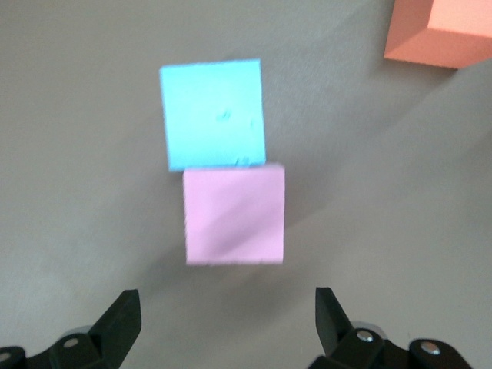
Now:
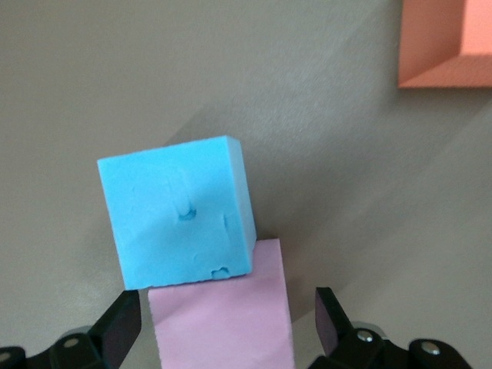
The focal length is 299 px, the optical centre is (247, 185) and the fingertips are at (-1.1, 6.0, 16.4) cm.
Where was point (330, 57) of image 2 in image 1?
[337, 26]
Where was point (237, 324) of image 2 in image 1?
[248, 201]
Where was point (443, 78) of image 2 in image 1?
[416, 51]
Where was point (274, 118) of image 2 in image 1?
[287, 68]
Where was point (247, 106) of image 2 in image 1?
[268, 55]
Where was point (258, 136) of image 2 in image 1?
[273, 80]
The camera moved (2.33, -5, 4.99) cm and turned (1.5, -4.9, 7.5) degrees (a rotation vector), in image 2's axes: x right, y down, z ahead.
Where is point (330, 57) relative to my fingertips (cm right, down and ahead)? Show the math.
In image 1: (337, 26)
Lens distortion: small
Without the rotation = (337, 26) rotated by (-1.5, 4.9, -7.5) degrees = (343, 20)
Shift in y = 20 - 57 = -37 px
Pixels from centre = 20 - 185 = -165 px
Depth = (focal length * move down - pixels from centre * move ahead) / shift = (299 * (-5) - (-165) * 4.99) / (-37) = (-1495 - (-823.35)) / (-37) = -671.65 / (-37) = 18.2 cm
Right of the camera = (x - centre x) * depth / focal length = (330 - 247) * 18.2 / 299 = 5.1 cm
Down from the camera = (y - centre y) * depth / focal length = (57 - 185) * 18.2 / 299 = -7.8 cm
Offset = (right, down, depth) - fingertips = (5.1, -7.8, 18.2) - (-1.1, 6.0, 16.4) = (6.2, -13.8, 1.8) cm
Would the fingertips close on that exact spot? no
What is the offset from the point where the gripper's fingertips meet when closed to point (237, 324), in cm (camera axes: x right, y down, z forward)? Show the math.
In image 1: (248, 201)
Lens distortion: small
Without the rotation = (248, 201) rotated by (-1.5, 4.9, -7.5) degrees = (276, 207)
Shift in y = 207 - 324 = -117 px
Pixels from centre = 207 - 185 = 22 px
Depth = (focal length * move down - pixels from centre * move ahead) / shift = (299 * (-5) - 22 * 4.99) / (-117) = (-1495 - 109.78) / (-117) = -1604.78 / (-117) = 13.7 cm
Right of the camera = (x - centre x) * depth / focal length = (237 - 247) * 13.7 / 299 = -0.5 cm
Down from the camera = (y - centre y) * depth / focal length = (324 - 185) * 13.7 / 299 = 6.4 cm
Offset = (right, down, depth) - fingertips = (-0.5, 6.4, 13.7) - (-1.1, 6.0, 16.4) = (0.6, 0.4, -2.7) cm
Would the fingertips close on that exact spot? maybe
